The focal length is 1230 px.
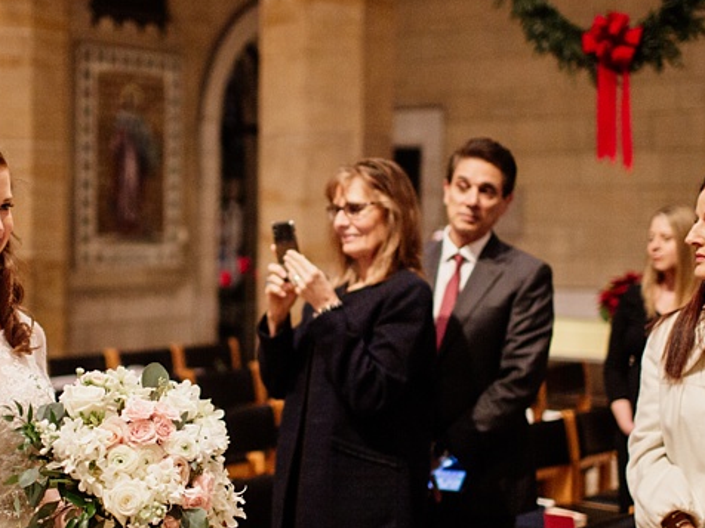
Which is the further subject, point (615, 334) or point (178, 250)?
point (178, 250)

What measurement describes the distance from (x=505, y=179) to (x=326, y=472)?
119 centimetres

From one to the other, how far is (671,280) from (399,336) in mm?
2133

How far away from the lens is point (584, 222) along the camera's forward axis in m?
10.8

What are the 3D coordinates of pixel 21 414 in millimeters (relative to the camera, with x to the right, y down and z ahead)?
(-633, 289, 2302)

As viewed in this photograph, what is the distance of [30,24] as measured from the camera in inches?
319

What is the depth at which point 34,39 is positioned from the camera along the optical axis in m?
8.14

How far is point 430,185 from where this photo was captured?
11.7 m

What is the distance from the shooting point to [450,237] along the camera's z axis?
12.5ft

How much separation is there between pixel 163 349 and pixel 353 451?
4.44 metres

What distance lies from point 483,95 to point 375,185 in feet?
27.4

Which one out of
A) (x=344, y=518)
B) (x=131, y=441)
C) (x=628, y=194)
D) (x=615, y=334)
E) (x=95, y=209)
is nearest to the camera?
(x=131, y=441)

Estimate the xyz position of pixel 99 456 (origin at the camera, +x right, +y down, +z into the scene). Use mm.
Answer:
(-449, 343, 2151)

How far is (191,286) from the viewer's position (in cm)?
999

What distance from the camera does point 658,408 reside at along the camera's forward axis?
8.48 ft

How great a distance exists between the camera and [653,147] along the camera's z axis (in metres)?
10.6

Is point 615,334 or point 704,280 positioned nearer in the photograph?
point 704,280

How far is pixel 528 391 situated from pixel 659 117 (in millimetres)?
7450

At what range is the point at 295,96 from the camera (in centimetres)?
677

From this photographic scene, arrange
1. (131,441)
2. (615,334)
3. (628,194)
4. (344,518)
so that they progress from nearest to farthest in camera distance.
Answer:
(131,441)
(344,518)
(615,334)
(628,194)

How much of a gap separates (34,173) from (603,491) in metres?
4.23

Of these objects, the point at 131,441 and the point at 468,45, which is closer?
the point at 131,441

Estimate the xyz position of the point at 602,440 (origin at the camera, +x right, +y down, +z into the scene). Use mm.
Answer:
(1226, 873, 6178)
